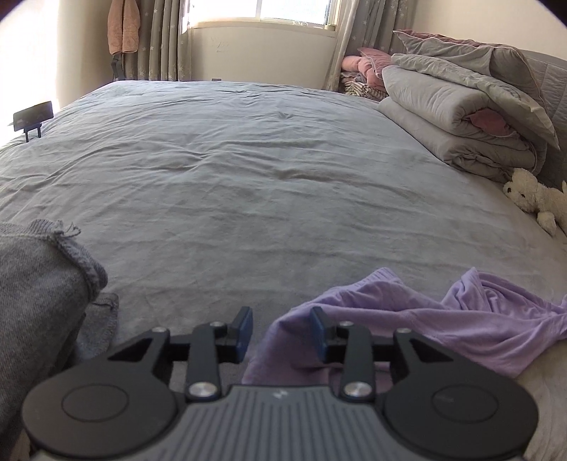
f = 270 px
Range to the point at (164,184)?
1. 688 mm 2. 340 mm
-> 2. 340 mm
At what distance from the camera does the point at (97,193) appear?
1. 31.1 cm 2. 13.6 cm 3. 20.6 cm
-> 1. 31.1 cm
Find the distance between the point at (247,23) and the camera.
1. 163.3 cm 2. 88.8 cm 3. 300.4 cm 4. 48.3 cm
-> 1. 163.3 cm
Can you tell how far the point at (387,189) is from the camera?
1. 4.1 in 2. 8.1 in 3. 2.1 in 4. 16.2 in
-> 4. 16.2 in
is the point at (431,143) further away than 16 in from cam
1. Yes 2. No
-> 1. Yes
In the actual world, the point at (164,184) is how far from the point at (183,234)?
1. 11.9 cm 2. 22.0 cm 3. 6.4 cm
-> 1. 11.9 cm
